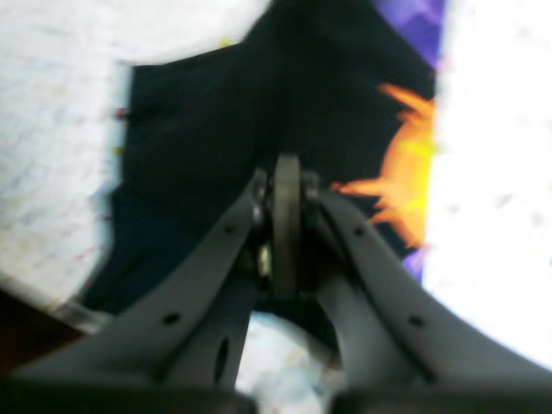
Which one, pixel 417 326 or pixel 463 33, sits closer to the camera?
pixel 417 326

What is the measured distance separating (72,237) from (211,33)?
23.4 centimetres

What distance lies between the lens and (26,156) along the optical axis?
0.334 metres

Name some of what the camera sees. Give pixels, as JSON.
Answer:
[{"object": "black t-shirt", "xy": [194, 143]}]

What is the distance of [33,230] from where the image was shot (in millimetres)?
342

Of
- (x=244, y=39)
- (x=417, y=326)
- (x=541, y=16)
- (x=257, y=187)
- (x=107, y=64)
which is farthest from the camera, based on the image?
(x=107, y=64)

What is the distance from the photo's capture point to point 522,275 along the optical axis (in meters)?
0.167

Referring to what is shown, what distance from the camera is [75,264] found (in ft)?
1.047

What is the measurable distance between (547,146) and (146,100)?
267 mm

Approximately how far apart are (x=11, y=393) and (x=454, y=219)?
0.639 ft

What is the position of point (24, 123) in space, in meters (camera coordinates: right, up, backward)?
(-0.254, 0.084, -0.329)

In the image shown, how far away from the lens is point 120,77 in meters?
0.271

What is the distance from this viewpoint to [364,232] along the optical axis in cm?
8.3

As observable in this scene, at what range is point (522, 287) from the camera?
16.8cm

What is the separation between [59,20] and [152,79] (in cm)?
12.6

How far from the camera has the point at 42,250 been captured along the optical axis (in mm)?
339

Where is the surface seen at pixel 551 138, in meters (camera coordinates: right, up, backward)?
(0.143, 0.036, -0.155)

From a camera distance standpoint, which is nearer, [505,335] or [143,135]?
[505,335]
